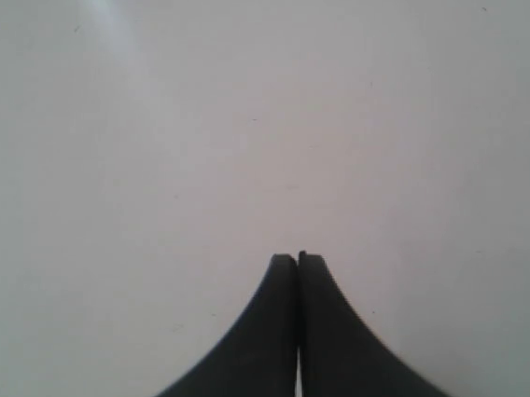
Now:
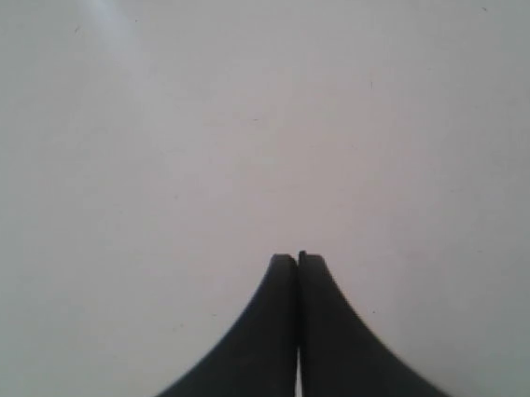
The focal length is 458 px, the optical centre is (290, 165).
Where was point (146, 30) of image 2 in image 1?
[145, 30]
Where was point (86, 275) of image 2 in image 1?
[83, 274]
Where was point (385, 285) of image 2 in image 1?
[384, 284]
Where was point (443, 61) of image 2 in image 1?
[443, 61]
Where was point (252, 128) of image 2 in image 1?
[251, 127]
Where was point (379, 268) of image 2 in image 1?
[378, 267]
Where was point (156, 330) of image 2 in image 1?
[153, 329]
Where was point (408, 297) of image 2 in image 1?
[407, 296]
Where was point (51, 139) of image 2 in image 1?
[50, 138]
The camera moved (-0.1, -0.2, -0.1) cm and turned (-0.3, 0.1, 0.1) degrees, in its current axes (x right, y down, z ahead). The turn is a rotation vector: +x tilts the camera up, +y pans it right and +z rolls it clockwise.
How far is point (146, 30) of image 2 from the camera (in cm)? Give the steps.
Match in image 1: (145, 30)
Lens distortion: small
Without the rotation = (145, 30) rotated by (0.3, -0.1, -0.1) degrees = (144, 28)
Parallax in x = 144 - 146 = -2 px, too small to triangulate
Depth ~ 42.2 cm
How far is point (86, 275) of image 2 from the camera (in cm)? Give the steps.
Match in image 1: (83, 274)
Lens distortion: small
Without the rotation = (83, 274) rotated by (0.3, -0.1, -0.1) degrees = (82, 272)
Parallax in x = 82 - 86 = -4 px, too small to triangulate
Depth ~ 25.5 cm
